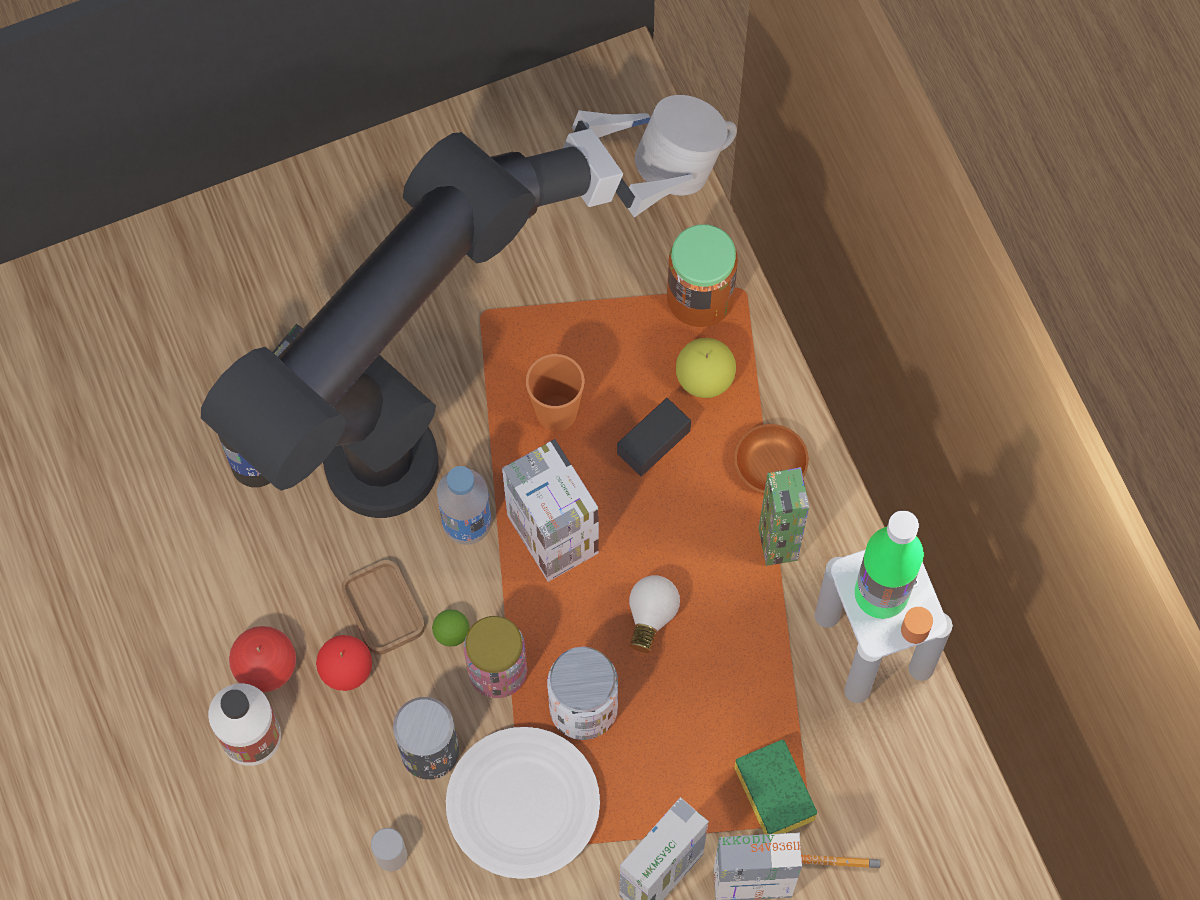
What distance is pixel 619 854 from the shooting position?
3.04 meters

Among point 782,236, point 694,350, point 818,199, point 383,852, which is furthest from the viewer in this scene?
point 782,236

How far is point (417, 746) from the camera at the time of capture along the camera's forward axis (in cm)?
295.7

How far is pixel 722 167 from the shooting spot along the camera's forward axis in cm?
431.4

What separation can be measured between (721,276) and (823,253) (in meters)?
0.52

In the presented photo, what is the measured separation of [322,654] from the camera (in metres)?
3.07

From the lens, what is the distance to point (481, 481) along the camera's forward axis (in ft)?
10.08

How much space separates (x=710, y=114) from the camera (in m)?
3.22

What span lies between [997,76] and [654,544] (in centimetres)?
151.4

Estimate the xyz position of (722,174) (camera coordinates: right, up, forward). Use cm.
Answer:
(19.4, 43.6, 431.0)

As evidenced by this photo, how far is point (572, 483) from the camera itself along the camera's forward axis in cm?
301.2

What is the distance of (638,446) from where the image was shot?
124.45 inches

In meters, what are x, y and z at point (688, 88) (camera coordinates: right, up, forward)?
(0.142, 0.580, 4.363)

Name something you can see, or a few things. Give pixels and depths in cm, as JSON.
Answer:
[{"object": "cup", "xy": [555, 390], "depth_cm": 321.0}, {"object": "sponge", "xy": [775, 789], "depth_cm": 302.4}]

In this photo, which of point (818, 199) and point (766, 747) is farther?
point (818, 199)

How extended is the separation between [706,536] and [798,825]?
35.8cm

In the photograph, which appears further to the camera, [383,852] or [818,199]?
[818,199]

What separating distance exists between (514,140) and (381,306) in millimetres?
518
